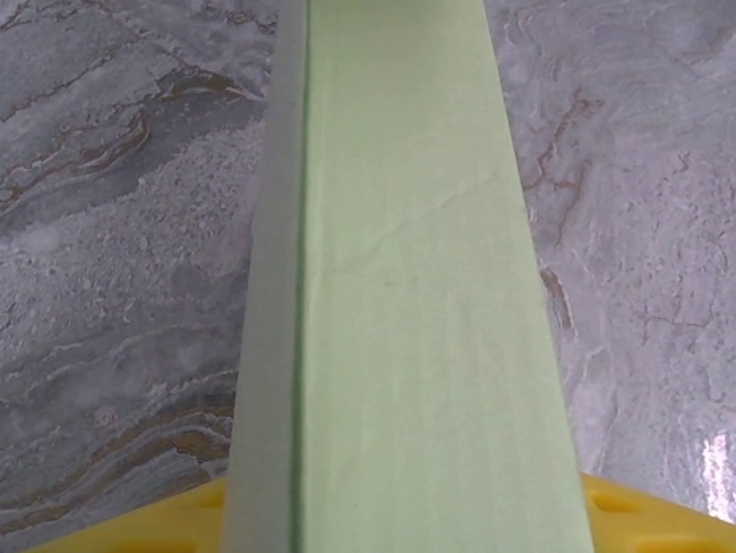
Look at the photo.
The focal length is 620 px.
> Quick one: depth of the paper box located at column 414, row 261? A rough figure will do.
The paper box located at column 414, row 261 sits about 8 centimeters away.
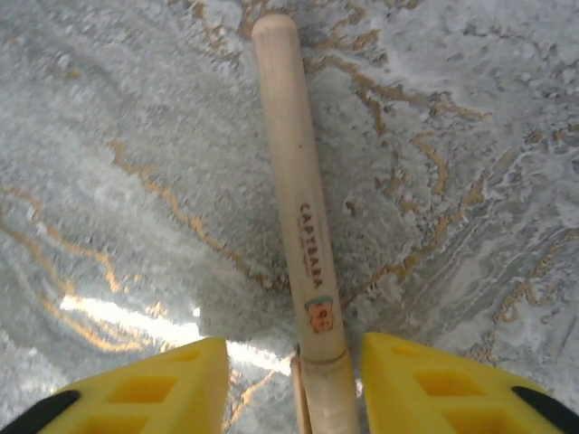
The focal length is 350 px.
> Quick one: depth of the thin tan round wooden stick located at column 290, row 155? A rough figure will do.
The thin tan round wooden stick located at column 290, row 155 sits about 8 centimeters away.
